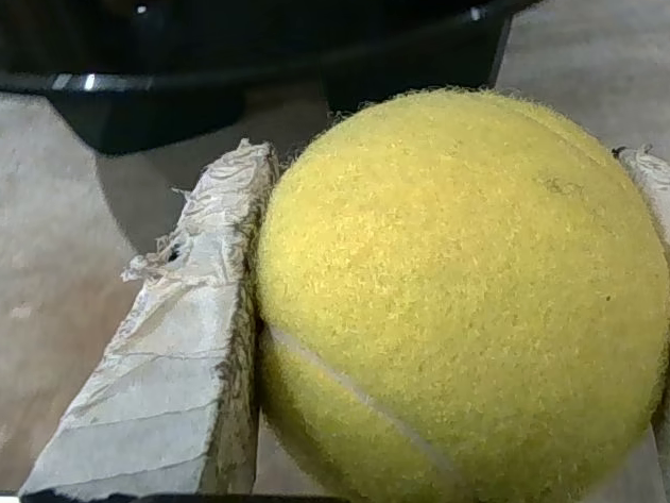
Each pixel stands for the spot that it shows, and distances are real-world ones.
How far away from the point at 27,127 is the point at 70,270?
31.7 cm

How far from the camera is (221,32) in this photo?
1.590 ft

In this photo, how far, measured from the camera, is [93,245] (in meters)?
0.943

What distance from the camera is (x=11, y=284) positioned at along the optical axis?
0.923m

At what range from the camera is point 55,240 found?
3.141 ft

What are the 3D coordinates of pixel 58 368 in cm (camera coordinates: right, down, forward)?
(-32.4, 13.6, 83.9)

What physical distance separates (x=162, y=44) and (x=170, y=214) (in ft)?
1.629

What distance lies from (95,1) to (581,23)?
0.851m

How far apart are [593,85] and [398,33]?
662mm

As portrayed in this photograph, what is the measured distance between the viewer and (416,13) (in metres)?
0.474

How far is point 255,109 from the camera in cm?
105.4

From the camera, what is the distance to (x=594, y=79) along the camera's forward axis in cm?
102.1

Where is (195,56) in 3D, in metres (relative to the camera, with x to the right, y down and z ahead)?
(-0.095, -0.134, 0.469)

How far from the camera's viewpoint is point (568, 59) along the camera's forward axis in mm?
1054

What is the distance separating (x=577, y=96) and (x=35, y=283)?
80.9cm

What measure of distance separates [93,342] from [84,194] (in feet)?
0.832

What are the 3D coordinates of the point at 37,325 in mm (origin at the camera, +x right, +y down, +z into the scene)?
(-366, 90, 878)

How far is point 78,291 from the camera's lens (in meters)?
0.901
